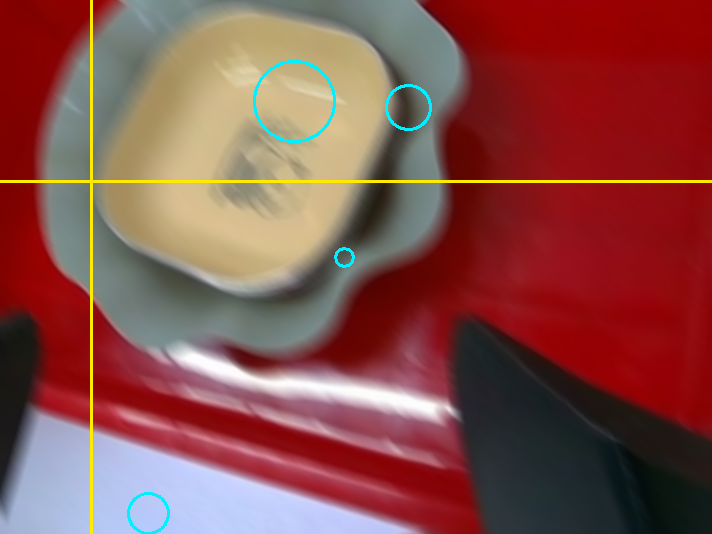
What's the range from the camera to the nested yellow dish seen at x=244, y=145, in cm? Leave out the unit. 40.6
